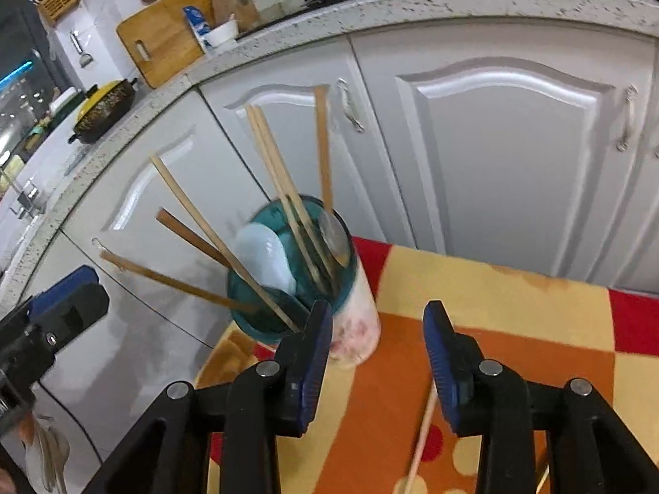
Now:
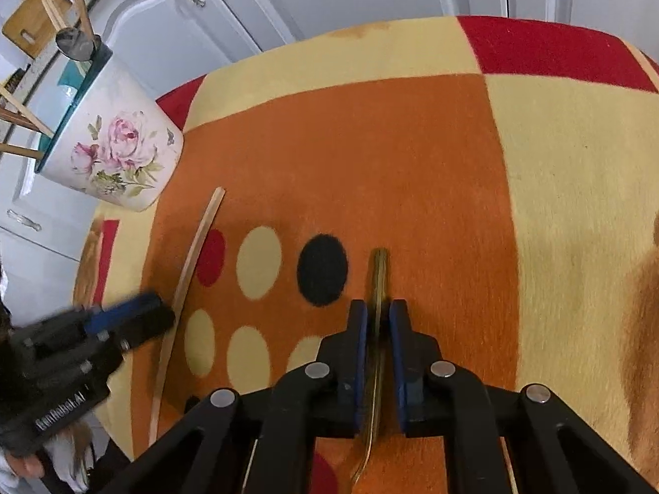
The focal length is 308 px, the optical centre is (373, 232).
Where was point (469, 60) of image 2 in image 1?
[610, 339]
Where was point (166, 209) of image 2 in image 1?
[369, 385]
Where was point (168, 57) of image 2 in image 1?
[301, 157]
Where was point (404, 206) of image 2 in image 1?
hidden
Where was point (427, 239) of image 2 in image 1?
hidden
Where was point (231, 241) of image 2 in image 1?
[447, 436]
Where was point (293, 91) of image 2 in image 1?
[496, 327]
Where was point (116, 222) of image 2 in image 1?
hidden
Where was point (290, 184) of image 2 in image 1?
hidden
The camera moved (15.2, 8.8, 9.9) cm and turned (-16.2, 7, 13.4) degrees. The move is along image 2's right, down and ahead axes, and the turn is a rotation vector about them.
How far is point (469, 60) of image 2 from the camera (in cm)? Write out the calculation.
In image 1: (610, 339)
Lens distortion: too large to triangulate
Depth ≈ 16.2 cm
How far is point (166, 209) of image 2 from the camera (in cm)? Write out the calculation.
In image 1: (369, 385)
Lens distortion: too large to triangulate
Depth ≈ 20.7 cm
